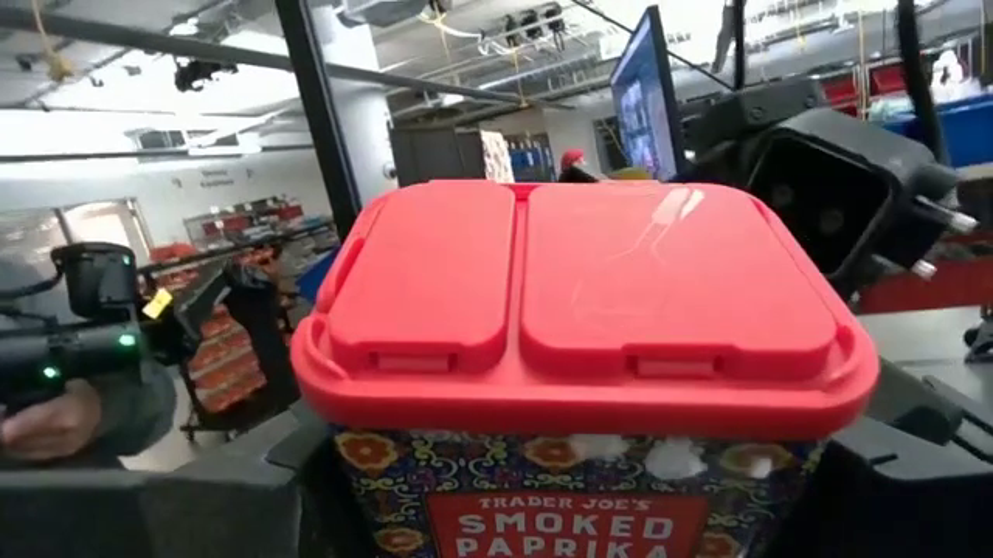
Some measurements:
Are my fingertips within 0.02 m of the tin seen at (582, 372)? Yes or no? no
